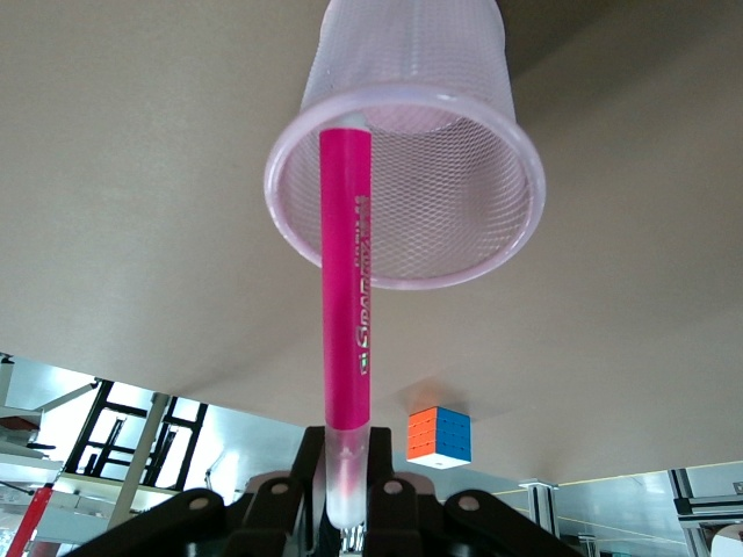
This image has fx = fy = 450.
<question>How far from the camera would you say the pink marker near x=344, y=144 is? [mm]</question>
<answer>Its depth is about 117 mm.</answer>
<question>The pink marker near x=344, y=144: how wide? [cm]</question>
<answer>Probably around 1.3 cm.</answer>
